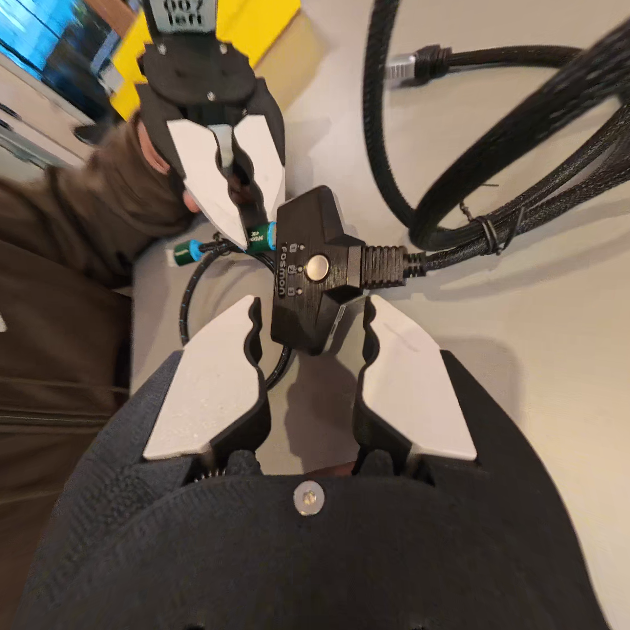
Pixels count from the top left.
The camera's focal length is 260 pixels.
1. distance from camera to the silver-tipped plug at (402, 68) in centimetres? No need to be exact.
21 centimeters
2. what's the real distance the silver-tipped plug at (402, 68) to the box at (306, 272)
(Unit: centimetres) No need to be exact.
20 centimeters
3. Give the depth of the spot at (341, 375) relative to the camera. (Unit: centimetres) No need to be exact.
17 centimeters
